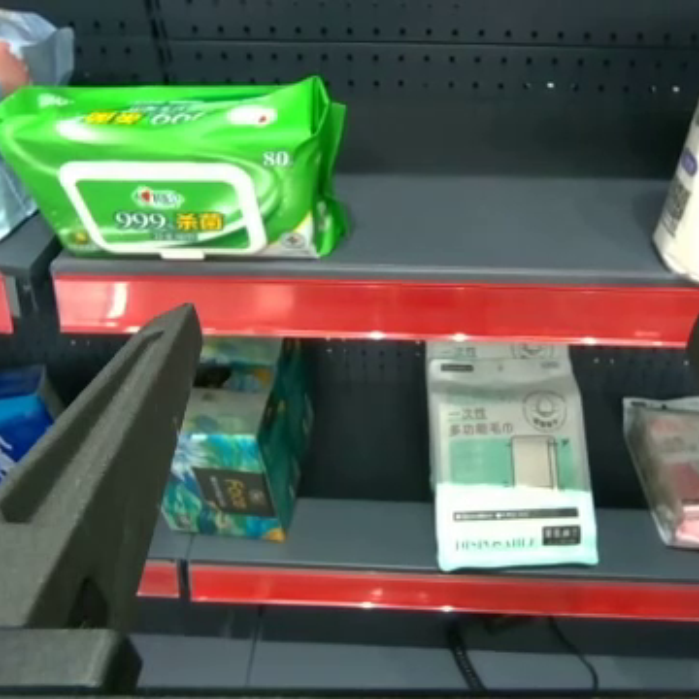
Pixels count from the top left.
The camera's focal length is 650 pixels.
Does the teal box near (243, 433) come after or before the image centre in a right-to-left scan?
After
If this photo were printed on thin paper, held up to a light and viewed from the back, on which side would the green wipes pack be: left or right?
Right
To grab the teal box near (243, 433), should the gripper move toward the left or right side of the image?
Left
